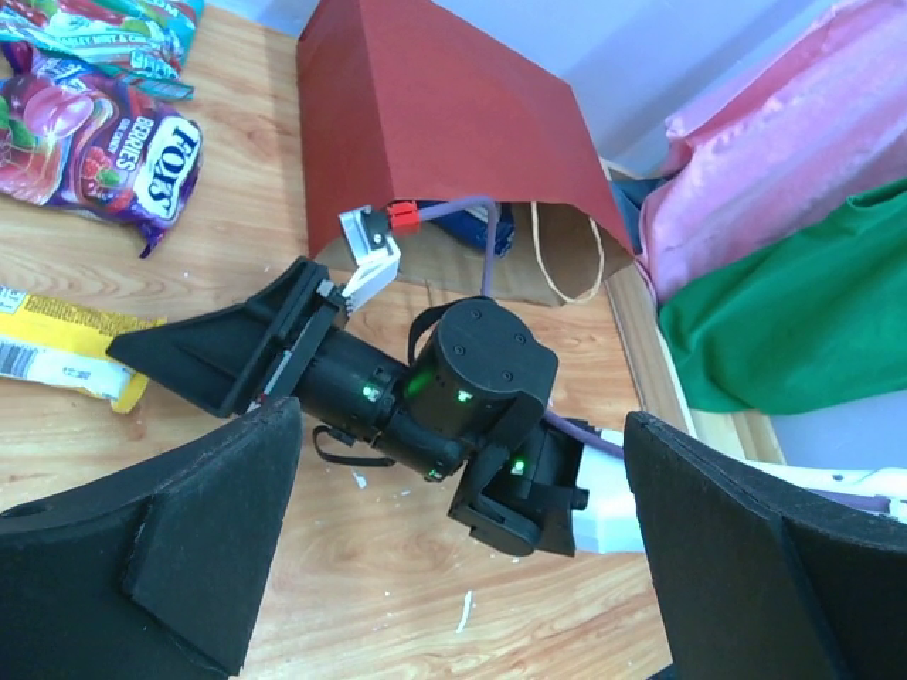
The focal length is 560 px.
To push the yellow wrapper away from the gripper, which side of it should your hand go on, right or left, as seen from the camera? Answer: Right
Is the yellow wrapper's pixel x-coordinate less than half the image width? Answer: Yes
